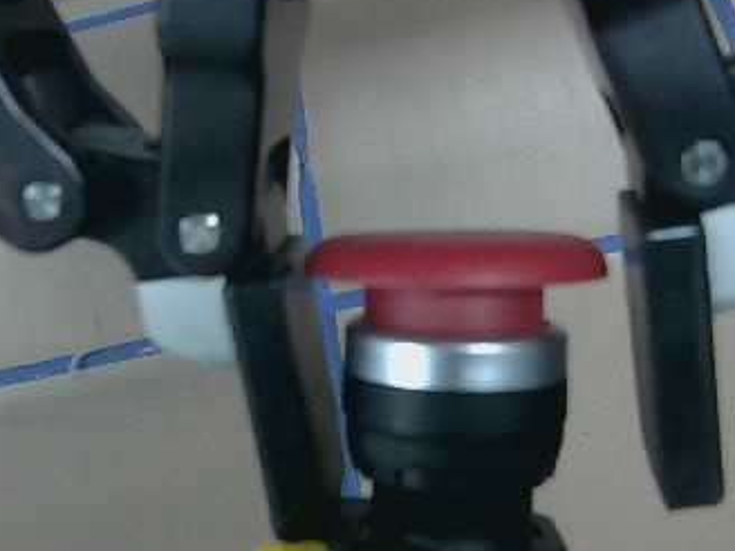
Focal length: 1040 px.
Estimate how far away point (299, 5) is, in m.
0.124
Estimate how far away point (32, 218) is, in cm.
12.2
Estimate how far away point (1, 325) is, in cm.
55.6
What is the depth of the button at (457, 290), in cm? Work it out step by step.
Real span: about 1.3 cm
Edge pixels: (457, 231), (457, 339)
Span in pixels = 339 - 231 = 108 px
Depth = focal length * real span / span in pixels = 1040 * 1.3 / 108 = 12.5 cm
